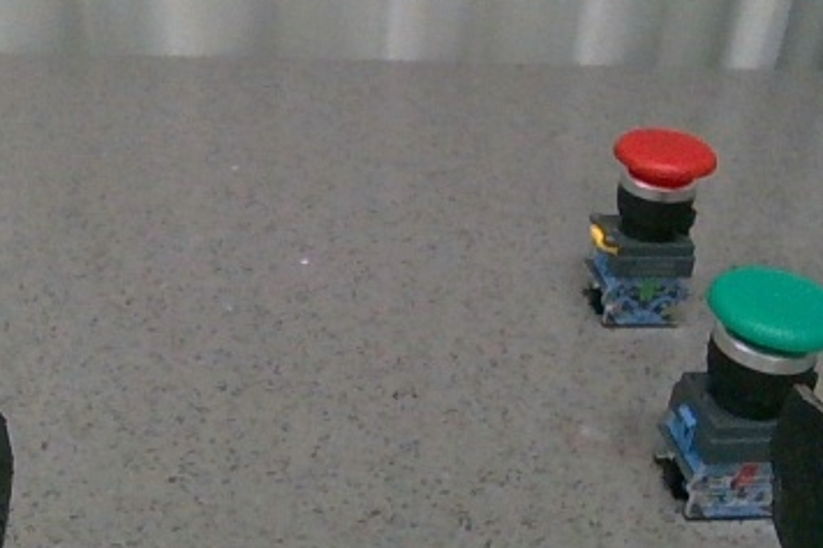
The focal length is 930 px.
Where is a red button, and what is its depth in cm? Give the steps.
Pixel: (664, 156)
Edge pixels: (614, 148), (716, 168)
Apparent size = sqrt((716 - 614)**2 + (168 - 148)**2) = 104 px
Physical size ~ 3.8 cm
Depth = focal length * physical size / apparent size = 930 * 3.8 / 104 = 34.0 cm
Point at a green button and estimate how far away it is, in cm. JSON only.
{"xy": [777, 310], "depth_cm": 26.7}
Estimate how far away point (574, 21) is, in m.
0.670
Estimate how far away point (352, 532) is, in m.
0.286
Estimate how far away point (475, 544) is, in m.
0.283
